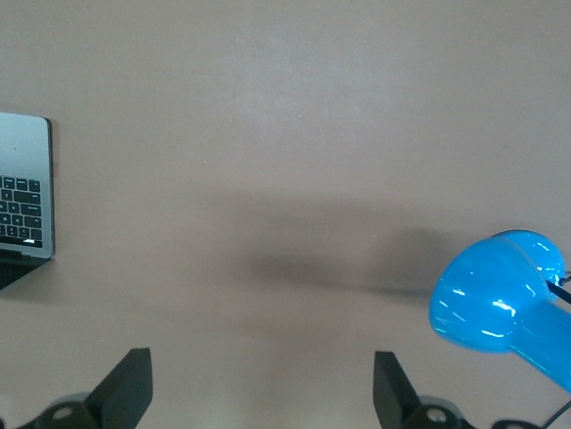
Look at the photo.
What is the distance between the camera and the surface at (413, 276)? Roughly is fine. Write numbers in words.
five hundred fifty-nine millimetres
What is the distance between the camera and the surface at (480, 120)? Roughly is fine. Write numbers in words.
five hundred nine millimetres
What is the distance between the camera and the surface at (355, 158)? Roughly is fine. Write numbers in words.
five hundred twenty-nine millimetres
